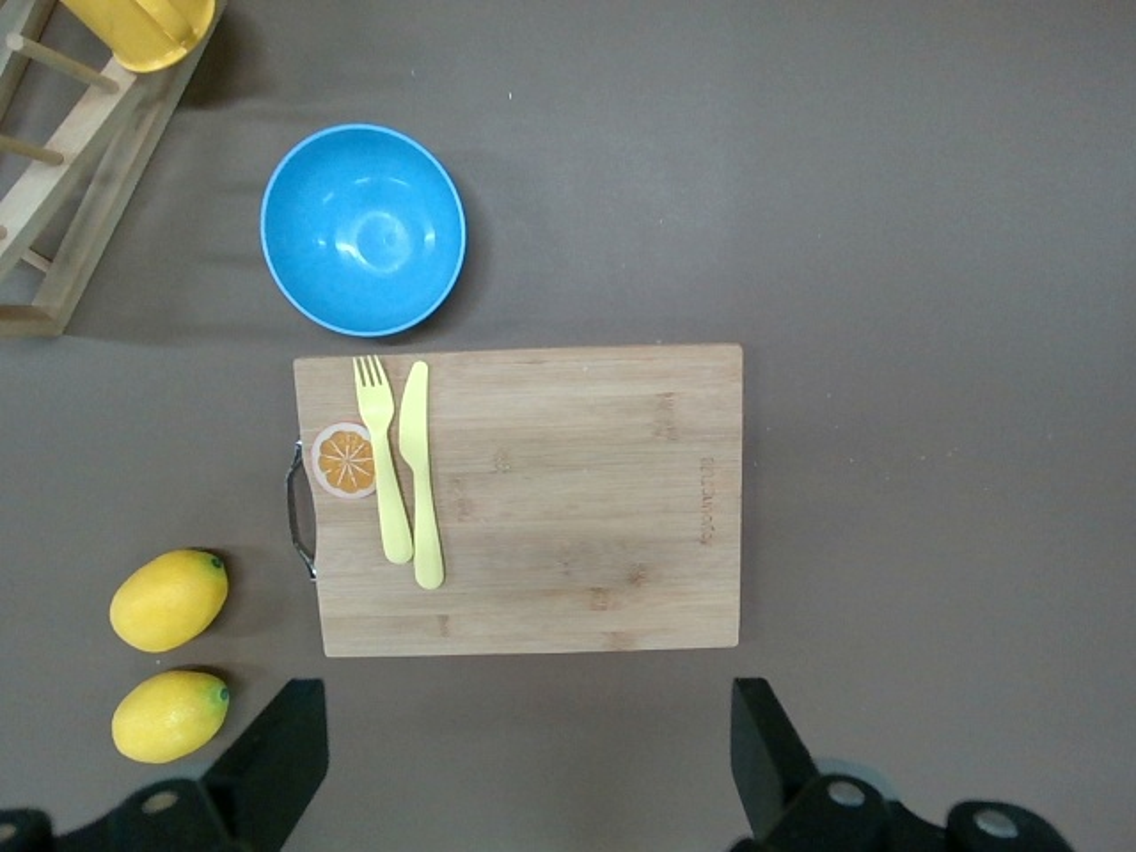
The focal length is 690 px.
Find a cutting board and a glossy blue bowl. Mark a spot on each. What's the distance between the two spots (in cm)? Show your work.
Cutting board: pixel (590, 462), depth ≈ 51.6 cm
Glossy blue bowl: pixel (361, 212), depth ≈ 48.1 cm
Gap across the image ≈ 24.0 cm
Depth gap = 51.6 − 48.1 = 3.5 cm
Total distance = √(gap across the image² + depth gap²) = √(24.0² + 3.5²) = 24.3 cm
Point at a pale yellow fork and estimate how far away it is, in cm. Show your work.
Position in the image: (373, 389)
Opposite edges: (369, 355), (398, 562)
Size in pixels = √((398 − 369)² + (562 − 355)²) = 209 px
Physical size ≈ 15.7 cm
Distance = focal length × physical size ÷ size in pixels = 690 × 15.7 ÷ 209 = 51.8 cm
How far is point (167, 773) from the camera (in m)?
0.579
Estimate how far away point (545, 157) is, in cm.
49.1
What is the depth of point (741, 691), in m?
0.139
